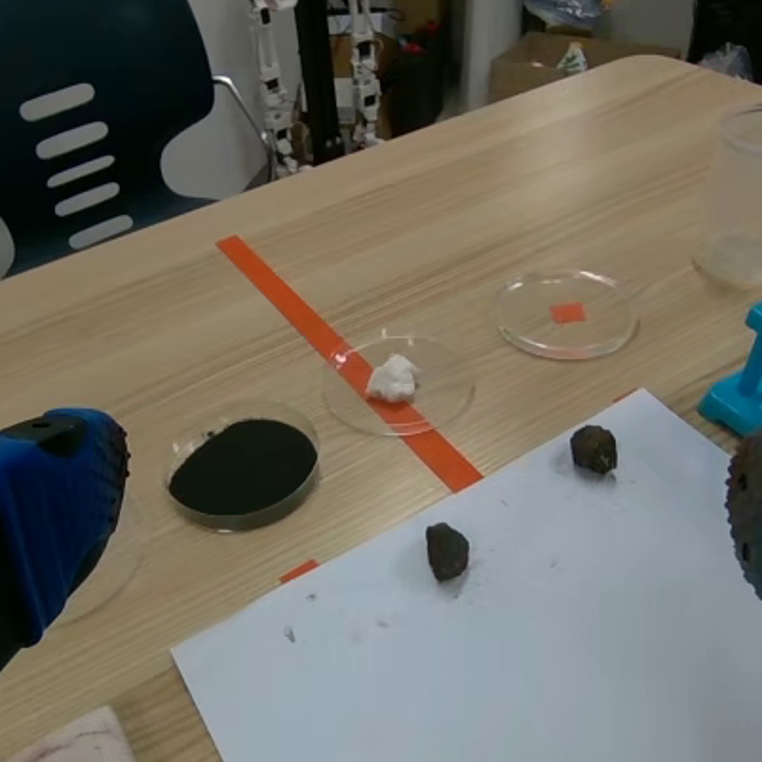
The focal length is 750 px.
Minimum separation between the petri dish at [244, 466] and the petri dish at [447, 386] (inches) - 0.7 inches
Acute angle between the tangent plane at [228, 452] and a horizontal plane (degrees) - 3 deg
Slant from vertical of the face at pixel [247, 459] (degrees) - 87 deg
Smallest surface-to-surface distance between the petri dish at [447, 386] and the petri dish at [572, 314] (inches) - 1.4 inches
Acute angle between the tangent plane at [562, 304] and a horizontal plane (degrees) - 1 deg
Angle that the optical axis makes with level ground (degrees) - 41 deg
